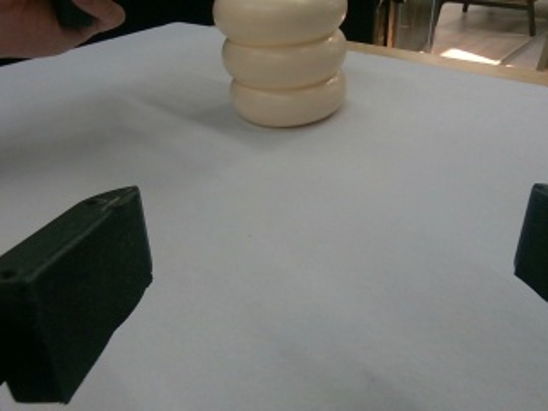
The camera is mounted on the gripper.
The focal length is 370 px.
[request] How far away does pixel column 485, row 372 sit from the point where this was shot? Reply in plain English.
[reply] From the lens, pixel column 485, row 372 is about 5.2 inches away.
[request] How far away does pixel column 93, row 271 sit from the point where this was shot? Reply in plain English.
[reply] From the lens, pixel column 93, row 271 is about 2.8 inches away.
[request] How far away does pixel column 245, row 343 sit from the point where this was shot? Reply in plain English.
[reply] From the lens, pixel column 245, row 343 is about 6.2 inches away.
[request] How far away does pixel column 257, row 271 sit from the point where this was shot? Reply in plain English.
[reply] From the lens, pixel column 257, row 271 is about 7.5 inches away.
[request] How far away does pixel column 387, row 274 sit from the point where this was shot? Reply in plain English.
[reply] From the lens, pixel column 387, row 274 is about 6.9 inches away.
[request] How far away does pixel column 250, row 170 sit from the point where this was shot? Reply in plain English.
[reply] From the lens, pixel column 250, row 170 is about 10.4 inches away.
